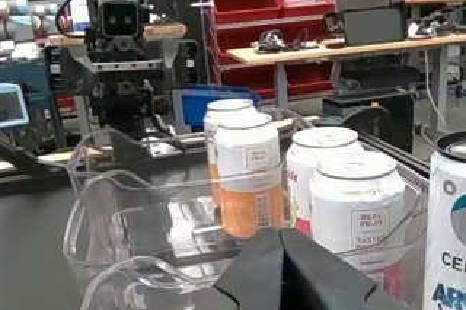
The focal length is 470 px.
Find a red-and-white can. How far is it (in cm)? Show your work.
Position in the image: (357, 184)
Edge pixels: (312, 225), (398, 225)
Size in pixels = 398 − 312 = 86 px
Actual size ≈ 5.5 cm
Distance from the camera = focal length × actual size ÷ size in pixels = 470 × 5.5 ÷ 86 = 30.1 cm
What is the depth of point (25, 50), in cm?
253.4
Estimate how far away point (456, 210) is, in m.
0.224
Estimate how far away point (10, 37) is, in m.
2.521
